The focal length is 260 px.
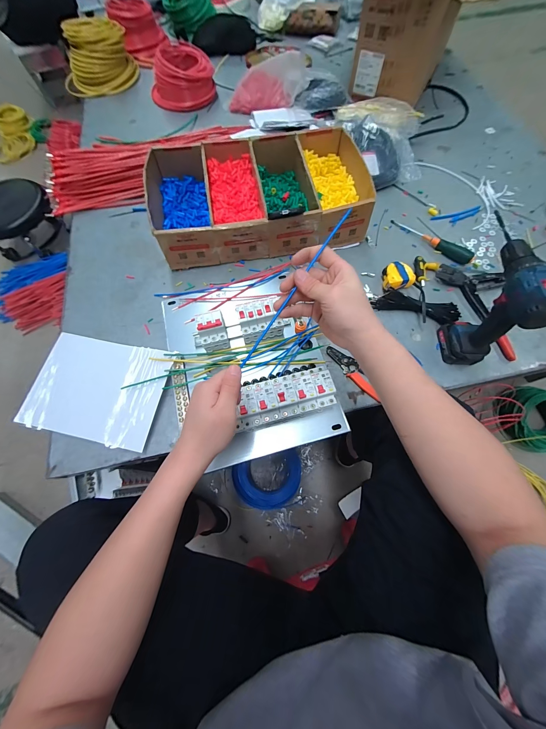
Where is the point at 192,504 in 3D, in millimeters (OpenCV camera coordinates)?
(-197, 342, 633)

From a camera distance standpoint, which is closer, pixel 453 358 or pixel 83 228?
pixel 453 358

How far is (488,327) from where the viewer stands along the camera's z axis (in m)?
0.49

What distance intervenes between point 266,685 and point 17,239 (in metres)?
1.80

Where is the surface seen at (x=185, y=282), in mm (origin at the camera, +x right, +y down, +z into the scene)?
(-225, -211, 661)

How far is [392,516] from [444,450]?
16.4 centimetres

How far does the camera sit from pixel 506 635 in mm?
228

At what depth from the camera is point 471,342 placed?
0.52 meters

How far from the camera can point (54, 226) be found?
50.58 inches

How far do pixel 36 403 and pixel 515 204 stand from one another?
1.39m

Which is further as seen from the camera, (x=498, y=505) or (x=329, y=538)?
(x=329, y=538)

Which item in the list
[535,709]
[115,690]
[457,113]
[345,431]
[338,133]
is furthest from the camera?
[457,113]

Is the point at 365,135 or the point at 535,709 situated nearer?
the point at 535,709

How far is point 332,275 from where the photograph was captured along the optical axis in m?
0.34

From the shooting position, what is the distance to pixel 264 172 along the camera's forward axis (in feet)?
2.48

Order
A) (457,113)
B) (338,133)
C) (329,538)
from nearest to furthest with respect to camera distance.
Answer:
(338,133), (329,538), (457,113)

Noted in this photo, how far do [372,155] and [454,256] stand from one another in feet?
1.32

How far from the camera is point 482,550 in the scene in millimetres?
282

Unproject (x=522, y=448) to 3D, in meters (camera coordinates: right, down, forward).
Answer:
(0.879, 0.297, 0.909)

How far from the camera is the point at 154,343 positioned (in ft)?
1.93

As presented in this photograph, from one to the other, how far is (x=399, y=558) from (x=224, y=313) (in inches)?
22.09

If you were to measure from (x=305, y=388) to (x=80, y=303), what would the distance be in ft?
1.89

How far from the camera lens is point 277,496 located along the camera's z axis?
833 millimetres
